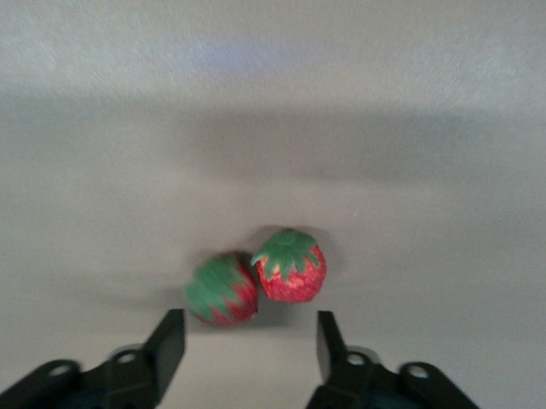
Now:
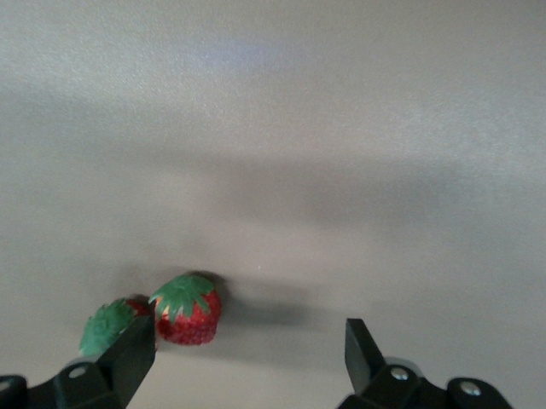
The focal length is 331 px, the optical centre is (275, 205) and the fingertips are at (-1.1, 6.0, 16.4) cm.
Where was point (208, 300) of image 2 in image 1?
[316, 254]
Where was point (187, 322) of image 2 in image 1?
[299, 278]
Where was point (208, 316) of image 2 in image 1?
[318, 270]
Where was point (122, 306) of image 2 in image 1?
[220, 270]
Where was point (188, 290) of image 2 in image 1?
[295, 245]
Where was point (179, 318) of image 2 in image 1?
[292, 274]
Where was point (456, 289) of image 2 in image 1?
out of view
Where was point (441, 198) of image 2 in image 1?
out of view
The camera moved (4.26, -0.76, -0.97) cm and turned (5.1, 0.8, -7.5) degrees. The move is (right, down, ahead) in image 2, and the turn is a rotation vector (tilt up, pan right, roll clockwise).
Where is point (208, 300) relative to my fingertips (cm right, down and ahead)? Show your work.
Same point in image 1: (316, 254)
Lens distortion: small
Corrected for the turn = (316, 254) rotated by (-5.1, -0.8, 7.5) degrees = (303, 289)
Shift in x = 303 - 208 = 95 px
Pixels from centre = 303 - 275 = 28 px
Depth = (focal length * move right - pixels from centre * move ahead) / shift = (331 * 4.26 - 28 * (-0.97)) / 95 = (1410.06 - (-27.16)) / 95 = 1437.22 / 95 = 15.1 cm
Right of the camera = (x - centre x) * depth / focal length = (208 - 275) * 15.1 / 331 = -3.1 cm
Down from the camera = (y - centre y) * depth / focal length = (300 - 205) * 15.1 / 331 = 4.3 cm
From the fingertips = (right, down, depth) - fingertips = (-3.1, 4.3, 15.1) - (-1.1, 6.0, 16.4) = (-2.0, -1.7, -1.3) cm
Between the fingers? maybe
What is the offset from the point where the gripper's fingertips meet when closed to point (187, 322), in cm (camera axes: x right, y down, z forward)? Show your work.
Same point in image 1: (299, 278)
Lens distortion: small
Corrected for the turn = (299, 278) rotated by (-5.1, -0.8, 7.5) degrees = (283, 312)
Shift in x = 283 - 187 = 96 px
Pixels from centre = 283 - 275 = 8 px
Depth = (focal length * move right - pixels from centre * move ahead) / shift = (331 * 4.26 - 8 * (-0.97)) / 96 = (1410.06 - (-7.76)) / 96 = 1417.82 / 96 = 14.8 cm
Right of the camera = (x - centre x) * depth / focal length = (187 - 275) * 14.8 / 331 = -3.9 cm
Down from the camera = (y - centre y) * depth / focal length = (322 - 205) * 14.8 / 331 = 5.2 cm
From the fingertips = (right, down, depth) - fingertips = (-3.9, 5.2, 14.8) - (-1.1, 6.0, 16.4) = (-2.8, -0.8, -1.6) cm
Between the fingers? maybe
